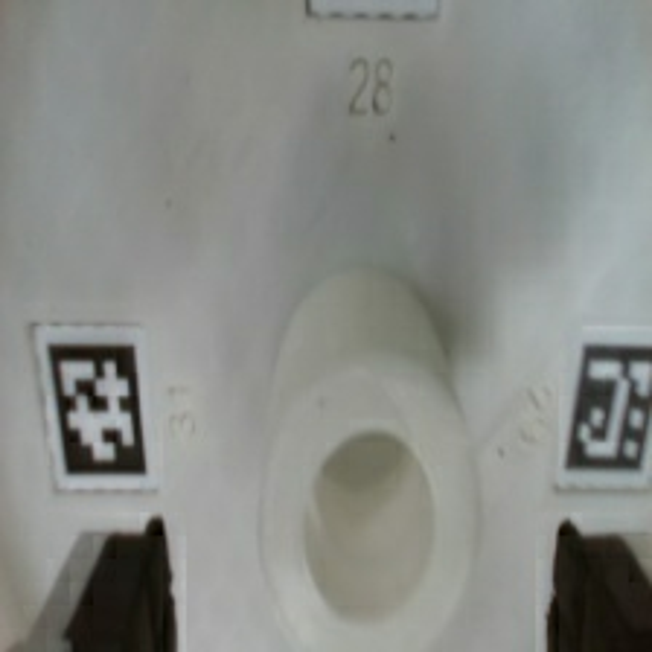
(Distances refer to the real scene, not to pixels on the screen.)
1. How far does the spot at pixel (318, 452) sit from the spot at pixel (53, 132)?
approximately 2.6 inches
2. From where this photo was taken, how far away is the spot at pixel (196, 295)?
approximately 4.1 inches
3. Between the spot at pixel (420, 187) and the spot at pixel (196, 295), what's the distance?
approximately 2.0 inches
